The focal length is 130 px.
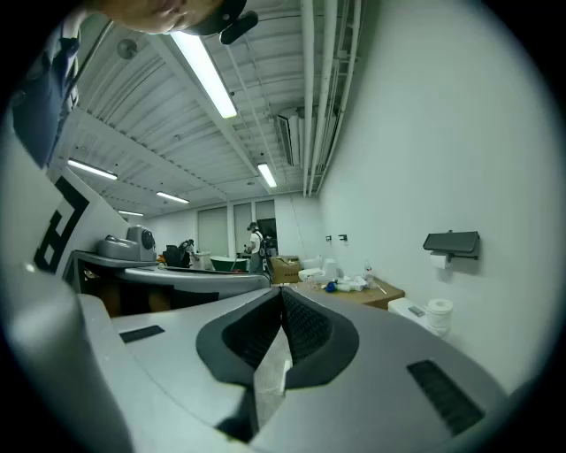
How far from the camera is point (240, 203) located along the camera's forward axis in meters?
4.895

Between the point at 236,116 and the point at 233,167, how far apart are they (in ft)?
4.693

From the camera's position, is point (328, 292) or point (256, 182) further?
point (256, 182)

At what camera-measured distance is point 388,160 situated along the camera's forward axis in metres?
0.781

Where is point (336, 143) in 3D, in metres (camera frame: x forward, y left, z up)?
(1.838, -0.844, 1.279)

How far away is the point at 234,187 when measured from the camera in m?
3.960

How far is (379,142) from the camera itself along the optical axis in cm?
82.4

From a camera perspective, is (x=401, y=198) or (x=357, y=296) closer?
(x=401, y=198)

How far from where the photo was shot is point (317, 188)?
4205 mm

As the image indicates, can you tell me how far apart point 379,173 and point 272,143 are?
1952 mm

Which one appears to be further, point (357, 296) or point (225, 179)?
point (225, 179)

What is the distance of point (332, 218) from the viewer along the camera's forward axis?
2.816m

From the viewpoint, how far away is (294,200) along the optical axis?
4664 mm

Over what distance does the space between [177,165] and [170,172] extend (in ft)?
1.345

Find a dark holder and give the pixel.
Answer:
[454,242]

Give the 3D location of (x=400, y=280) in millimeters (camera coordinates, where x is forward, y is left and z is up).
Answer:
(770, -881, -421)

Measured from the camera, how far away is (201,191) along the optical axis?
3.871m

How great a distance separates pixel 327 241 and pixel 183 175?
13.537 feet
